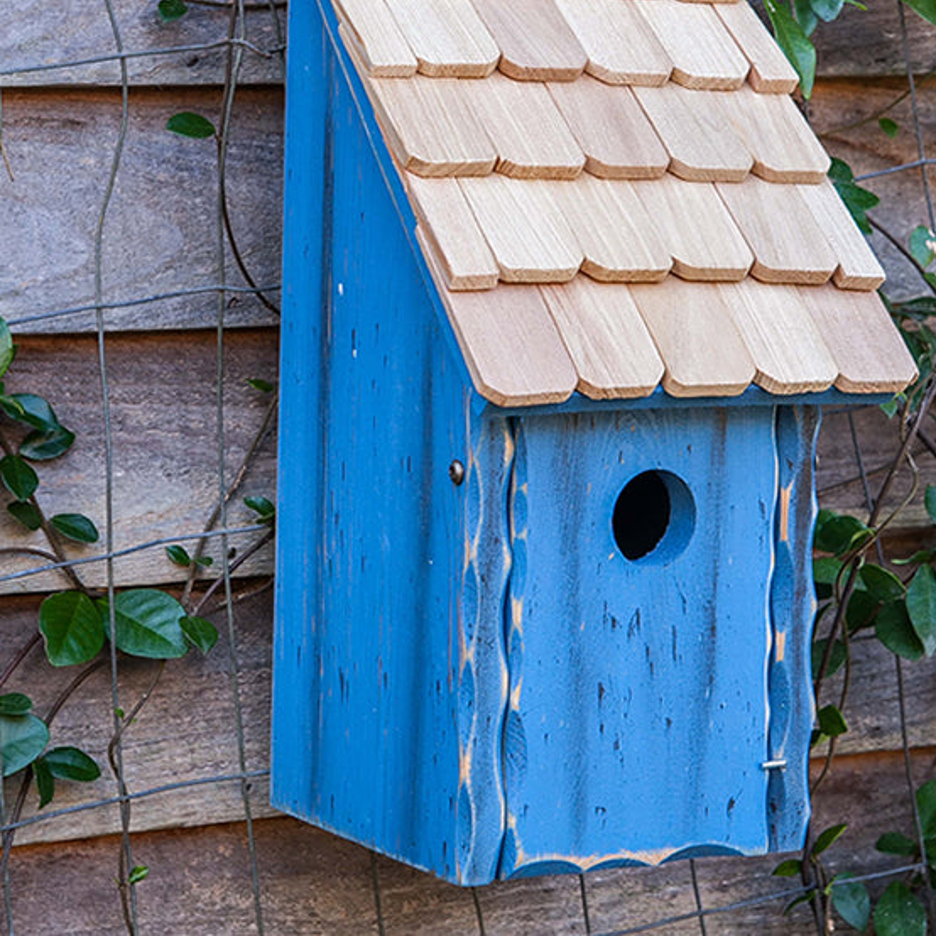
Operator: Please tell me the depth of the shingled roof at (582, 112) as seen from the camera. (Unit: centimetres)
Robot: 87.1 centimetres.
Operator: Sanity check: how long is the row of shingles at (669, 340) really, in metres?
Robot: 0.155 metres.
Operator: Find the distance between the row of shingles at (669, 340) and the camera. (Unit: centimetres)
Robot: 82.5 centimetres.
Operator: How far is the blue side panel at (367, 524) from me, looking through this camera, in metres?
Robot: 0.901 metres.
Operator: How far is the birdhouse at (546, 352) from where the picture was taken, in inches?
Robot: 31.5 inches.
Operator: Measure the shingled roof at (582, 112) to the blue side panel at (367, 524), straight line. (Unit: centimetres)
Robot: 17.5 centimetres.
